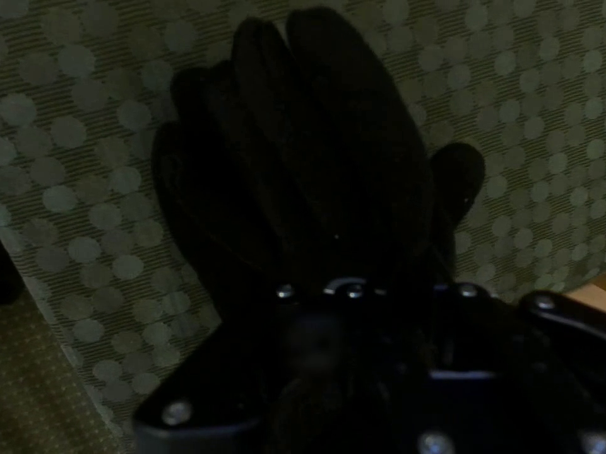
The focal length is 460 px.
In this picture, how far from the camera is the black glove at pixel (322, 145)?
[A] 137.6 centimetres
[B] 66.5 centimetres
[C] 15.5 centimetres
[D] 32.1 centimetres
C
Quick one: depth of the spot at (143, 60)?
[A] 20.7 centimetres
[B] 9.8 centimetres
A
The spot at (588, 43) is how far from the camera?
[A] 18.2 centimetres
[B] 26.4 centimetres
B
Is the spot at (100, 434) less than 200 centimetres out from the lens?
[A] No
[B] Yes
B
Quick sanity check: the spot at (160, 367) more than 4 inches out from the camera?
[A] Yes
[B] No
A
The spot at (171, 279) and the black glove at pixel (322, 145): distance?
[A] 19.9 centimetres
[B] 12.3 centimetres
B
